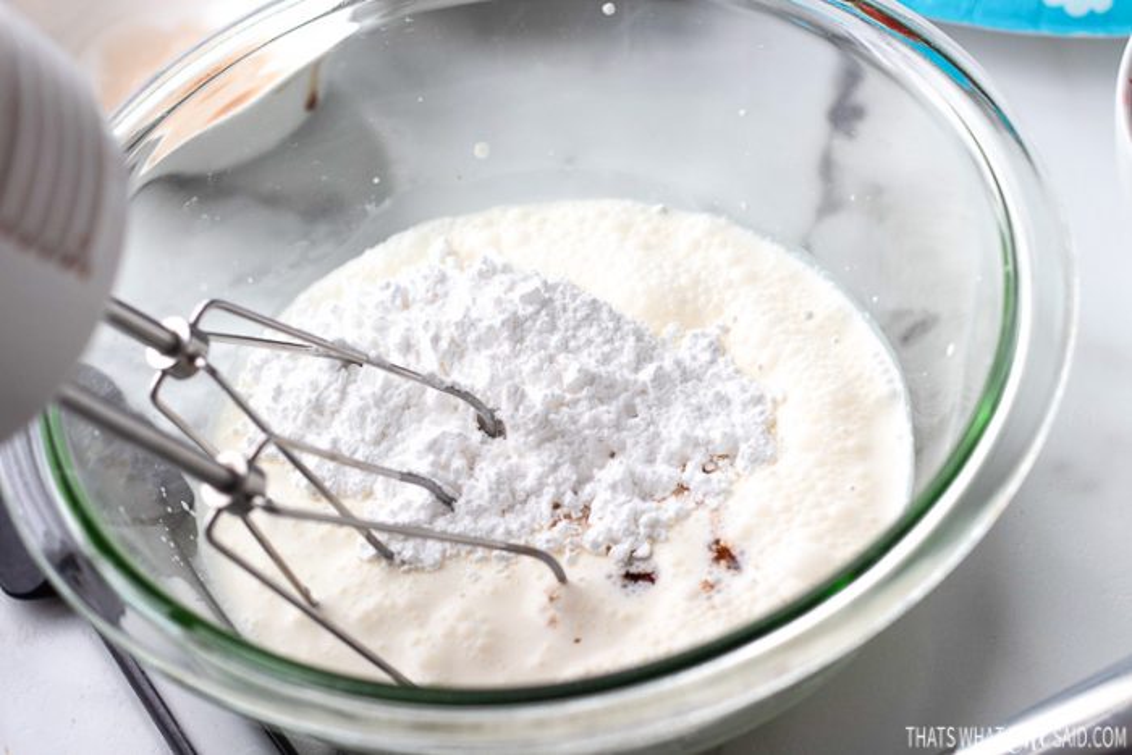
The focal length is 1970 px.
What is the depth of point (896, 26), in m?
0.458
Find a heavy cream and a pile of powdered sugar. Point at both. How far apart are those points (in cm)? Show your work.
Heavy cream: at (696, 531), depth ≈ 42.8 cm
Pile of powdered sugar: at (547, 392), depth ≈ 44.0 cm
Difference across the image ≈ 4.4 cm
Depth difference = 44.0 - 42.8 = 1.2 cm
Distance = √(difference across the image² + depth difference²) = √(4.4² + 1.2²) = 4.6 cm
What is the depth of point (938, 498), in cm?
38.0
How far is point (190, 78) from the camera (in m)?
0.482
